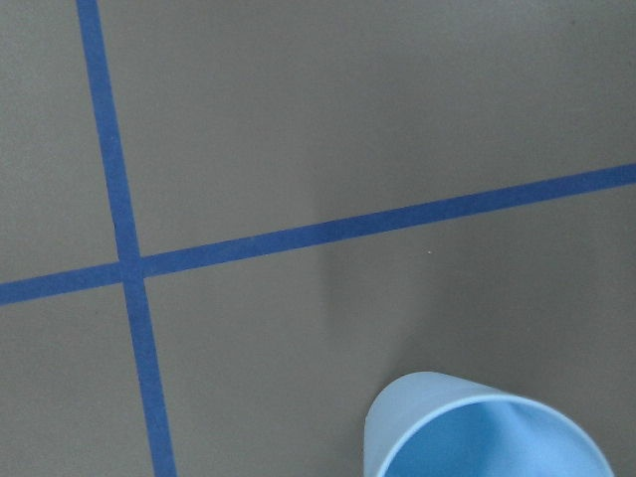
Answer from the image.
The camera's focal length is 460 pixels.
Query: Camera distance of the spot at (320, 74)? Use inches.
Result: 9.0
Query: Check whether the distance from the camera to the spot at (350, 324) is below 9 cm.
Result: Nope
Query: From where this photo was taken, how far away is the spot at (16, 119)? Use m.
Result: 0.223
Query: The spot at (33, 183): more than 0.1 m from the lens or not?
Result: Yep
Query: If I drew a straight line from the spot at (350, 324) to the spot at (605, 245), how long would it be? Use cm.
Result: 13.2
